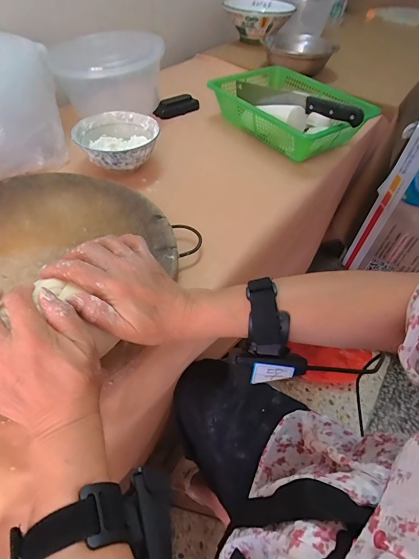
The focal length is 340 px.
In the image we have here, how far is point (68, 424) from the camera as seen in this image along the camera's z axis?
245 mm

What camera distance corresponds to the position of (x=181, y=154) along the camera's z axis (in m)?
0.642

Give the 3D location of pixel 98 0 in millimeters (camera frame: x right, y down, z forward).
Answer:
(-303, -763, 920)

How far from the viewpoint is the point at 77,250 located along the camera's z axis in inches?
12.23

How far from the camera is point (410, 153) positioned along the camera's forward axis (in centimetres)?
73.7

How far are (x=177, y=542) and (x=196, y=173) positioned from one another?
861 mm

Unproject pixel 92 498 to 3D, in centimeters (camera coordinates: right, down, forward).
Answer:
(-7.4, 13.8, 21.2)

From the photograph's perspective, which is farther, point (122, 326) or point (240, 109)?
point (240, 109)

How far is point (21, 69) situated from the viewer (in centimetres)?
54.4

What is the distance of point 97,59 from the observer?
0.633 m

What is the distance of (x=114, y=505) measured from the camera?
0.721 feet

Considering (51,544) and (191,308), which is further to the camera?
(191,308)

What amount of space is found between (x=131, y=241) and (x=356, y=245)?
2.585 ft

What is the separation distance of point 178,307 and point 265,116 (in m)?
0.479

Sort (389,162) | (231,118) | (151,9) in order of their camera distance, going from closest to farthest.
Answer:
(231,118), (389,162), (151,9)

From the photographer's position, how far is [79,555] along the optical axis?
0.188 metres

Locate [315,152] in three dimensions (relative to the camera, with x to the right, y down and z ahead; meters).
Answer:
(0.203, -0.243, 0.643)

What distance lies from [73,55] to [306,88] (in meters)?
0.507

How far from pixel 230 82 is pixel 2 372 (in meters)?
0.741

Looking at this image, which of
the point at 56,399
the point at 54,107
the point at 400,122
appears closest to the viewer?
the point at 56,399

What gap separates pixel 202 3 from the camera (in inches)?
42.52

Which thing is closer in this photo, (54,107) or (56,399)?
(56,399)

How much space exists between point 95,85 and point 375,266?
817 millimetres
